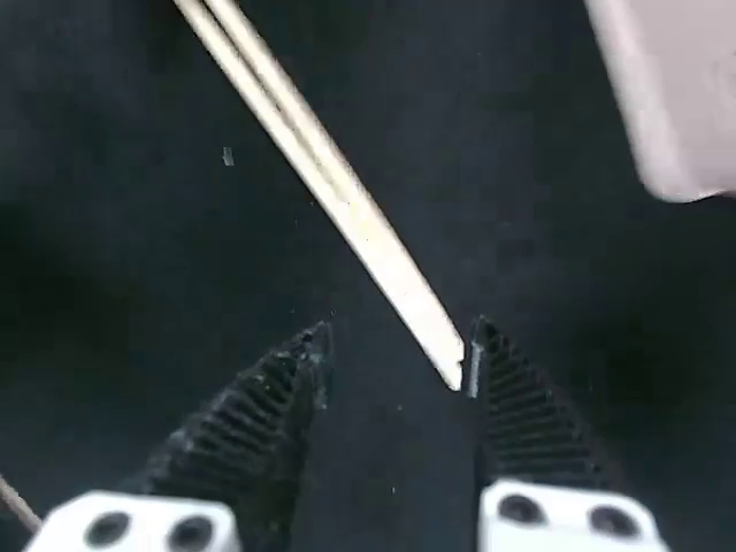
0.3 m: is pixel (x=537, y=81) farther than that from the camera? (Y/N) -> N.
Note to self: check how much farther pixel (x=673, y=441) is from the camera than pixel (x=185, y=248). (Unit: m) -> 0.038 m.
Camera distance of pixel (x=592, y=292) (m)? -> 0.221 m.
From where this photo was taken, how far away is pixel (x=131, y=27) (m)? -> 0.184 m.
Tell me the distance from the camera to pixel (x=216, y=91). (Unit: m) -> 0.191 m.
